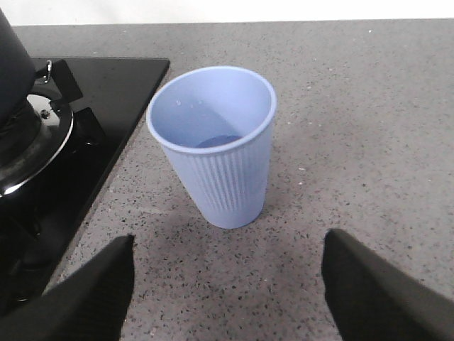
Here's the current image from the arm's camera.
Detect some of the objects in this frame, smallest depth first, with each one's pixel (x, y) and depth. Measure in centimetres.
light blue plastic cup: [213, 125]; 25.6 cm
black gas stove: [40, 214]; 30.8 cm

